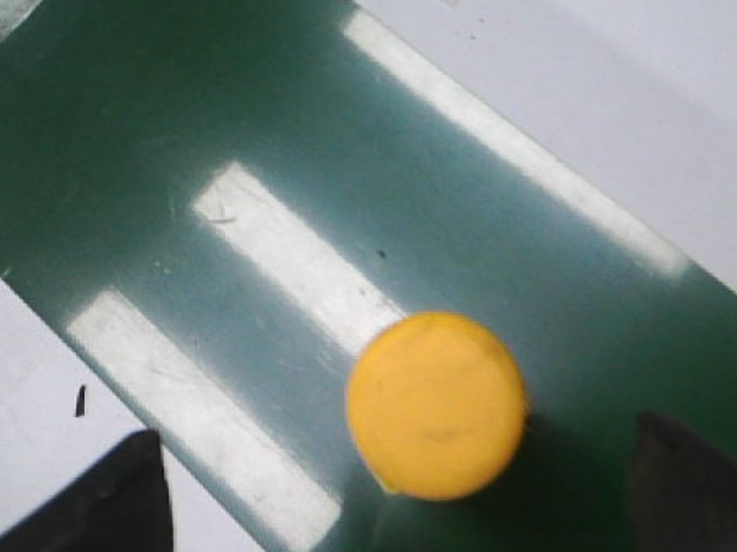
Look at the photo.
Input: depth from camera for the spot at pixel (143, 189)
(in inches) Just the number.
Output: 10.3
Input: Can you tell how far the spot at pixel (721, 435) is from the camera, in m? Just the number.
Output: 0.217
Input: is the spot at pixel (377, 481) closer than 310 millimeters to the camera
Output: yes
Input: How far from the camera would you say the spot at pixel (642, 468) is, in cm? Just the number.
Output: 10.9
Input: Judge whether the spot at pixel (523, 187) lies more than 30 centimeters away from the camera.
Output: no
